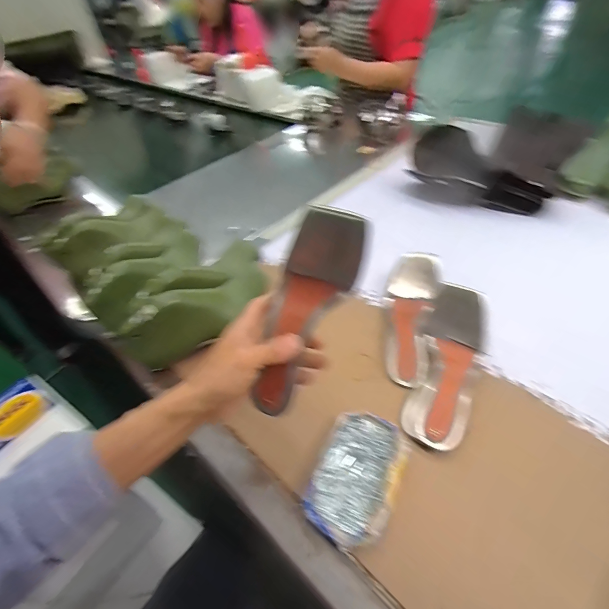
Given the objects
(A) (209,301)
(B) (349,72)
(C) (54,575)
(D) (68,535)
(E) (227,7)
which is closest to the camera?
(D) (68,535)

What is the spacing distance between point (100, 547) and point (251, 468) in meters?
0.57

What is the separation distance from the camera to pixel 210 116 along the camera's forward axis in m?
1.28

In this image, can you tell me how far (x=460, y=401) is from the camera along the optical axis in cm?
39.8

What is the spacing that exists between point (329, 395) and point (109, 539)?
0.64 m

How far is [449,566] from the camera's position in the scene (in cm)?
31.5

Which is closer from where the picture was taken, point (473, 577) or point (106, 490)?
point (106, 490)

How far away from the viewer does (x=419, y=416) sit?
0.40 metres

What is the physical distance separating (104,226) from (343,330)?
472 mm

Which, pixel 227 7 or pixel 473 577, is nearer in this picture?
pixel 473 577

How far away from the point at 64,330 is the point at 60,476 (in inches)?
50.02

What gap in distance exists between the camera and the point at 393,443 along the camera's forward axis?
37.6cm

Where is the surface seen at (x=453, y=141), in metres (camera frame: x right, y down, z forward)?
(0.299, -0.327, 0.682)

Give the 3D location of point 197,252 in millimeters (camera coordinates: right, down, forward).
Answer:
(-191, -94, 608)

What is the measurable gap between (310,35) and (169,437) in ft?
4.82

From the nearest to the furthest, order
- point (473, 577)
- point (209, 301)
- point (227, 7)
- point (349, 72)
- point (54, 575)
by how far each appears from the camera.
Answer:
point (473, 577), point (209, 301), point (54, 575), point (349, 72), point (227, 7)

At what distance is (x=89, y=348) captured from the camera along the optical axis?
4.570 feet

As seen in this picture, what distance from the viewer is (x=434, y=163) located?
2.360ft

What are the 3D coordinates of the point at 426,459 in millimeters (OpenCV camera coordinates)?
(135, 171, 375)

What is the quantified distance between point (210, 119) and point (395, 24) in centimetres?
74.4

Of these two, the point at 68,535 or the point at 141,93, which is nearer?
the point at 68,535

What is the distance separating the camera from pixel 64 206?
88.6cm

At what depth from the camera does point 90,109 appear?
1.70 metres
